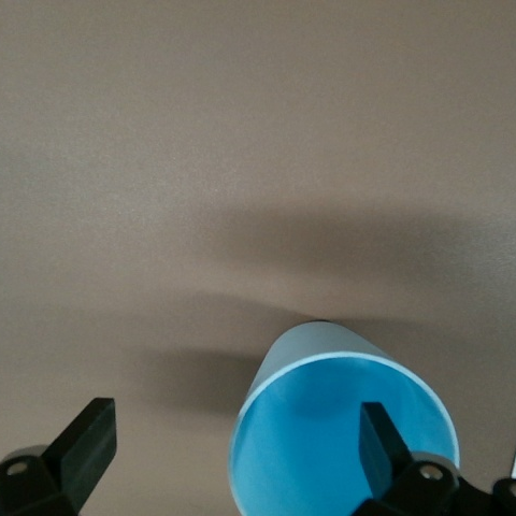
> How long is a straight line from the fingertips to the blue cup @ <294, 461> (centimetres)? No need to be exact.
~4 cm
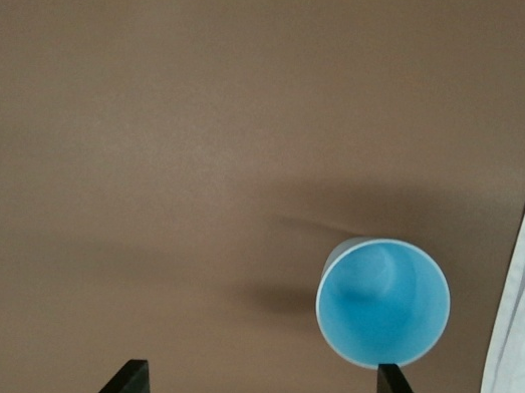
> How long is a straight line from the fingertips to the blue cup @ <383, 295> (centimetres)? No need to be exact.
~16 cm
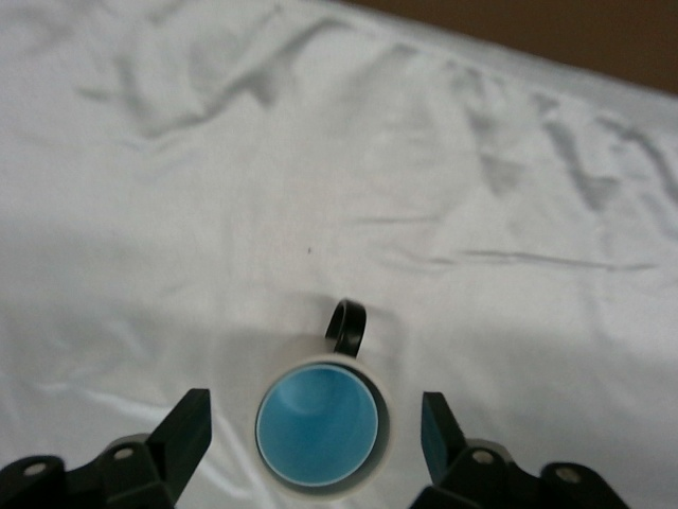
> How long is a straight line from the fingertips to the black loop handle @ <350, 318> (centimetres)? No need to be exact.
~11 cm
